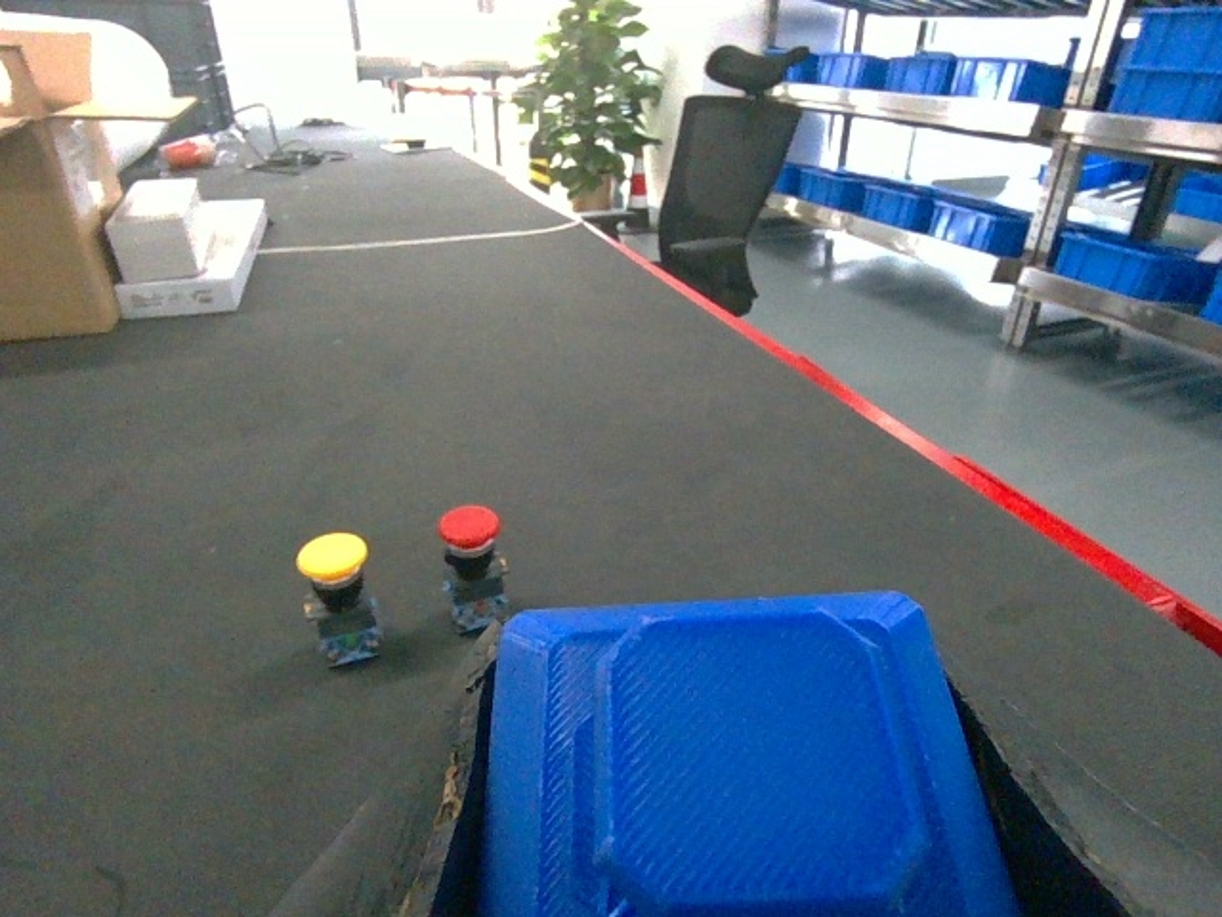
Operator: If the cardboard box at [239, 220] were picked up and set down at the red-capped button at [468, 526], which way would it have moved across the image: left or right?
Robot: right
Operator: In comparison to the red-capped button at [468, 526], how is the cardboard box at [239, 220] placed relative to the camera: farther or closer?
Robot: farther
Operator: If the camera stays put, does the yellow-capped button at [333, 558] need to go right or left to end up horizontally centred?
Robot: right
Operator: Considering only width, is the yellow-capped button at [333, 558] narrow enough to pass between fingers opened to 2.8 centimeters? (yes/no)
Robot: no
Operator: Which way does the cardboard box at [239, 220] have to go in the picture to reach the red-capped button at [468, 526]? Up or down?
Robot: down
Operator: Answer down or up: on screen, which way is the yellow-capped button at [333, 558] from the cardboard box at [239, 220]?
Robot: down
